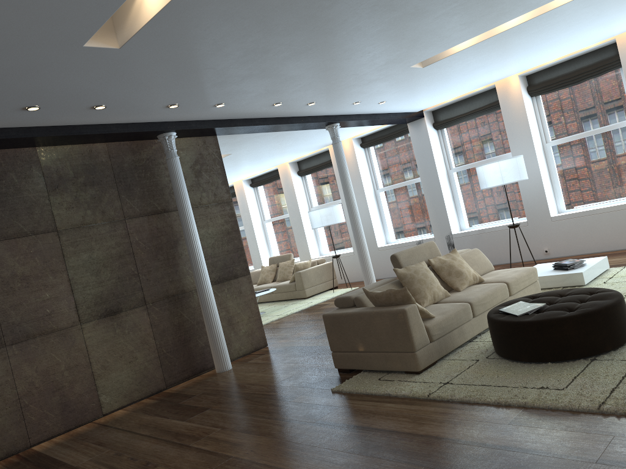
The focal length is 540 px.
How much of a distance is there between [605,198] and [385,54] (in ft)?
16.0

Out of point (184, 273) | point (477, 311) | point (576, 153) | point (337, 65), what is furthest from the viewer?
point (576, 153)

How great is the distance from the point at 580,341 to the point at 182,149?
4966 mm

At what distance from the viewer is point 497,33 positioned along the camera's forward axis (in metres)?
5.92

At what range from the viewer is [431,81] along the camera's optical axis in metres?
7.53

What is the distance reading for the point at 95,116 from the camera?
5380 mm

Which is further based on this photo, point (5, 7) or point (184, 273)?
point (184, 273)

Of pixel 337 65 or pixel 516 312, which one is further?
pixel 337 65

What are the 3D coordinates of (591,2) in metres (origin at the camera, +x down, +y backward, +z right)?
(-2.38, -5.56, 2.85)

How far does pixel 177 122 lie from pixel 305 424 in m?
3.88

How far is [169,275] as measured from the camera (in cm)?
644

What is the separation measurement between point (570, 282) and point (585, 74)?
366 centimetres

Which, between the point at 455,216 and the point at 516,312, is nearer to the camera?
the point at 516,312

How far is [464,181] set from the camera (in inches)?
394

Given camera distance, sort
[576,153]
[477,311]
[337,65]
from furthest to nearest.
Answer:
[576,153] → [337,65] → [477,311]

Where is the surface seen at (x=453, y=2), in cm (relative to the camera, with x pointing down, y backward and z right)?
(-197, -460, 119)

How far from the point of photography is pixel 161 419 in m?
5.09

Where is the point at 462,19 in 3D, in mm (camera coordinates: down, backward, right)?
(-2030, -5122, 1412)

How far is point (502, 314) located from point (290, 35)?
2.89m

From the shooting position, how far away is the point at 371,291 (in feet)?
16.0

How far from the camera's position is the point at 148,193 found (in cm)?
642

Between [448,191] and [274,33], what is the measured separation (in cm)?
654

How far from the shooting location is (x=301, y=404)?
14.9 feet
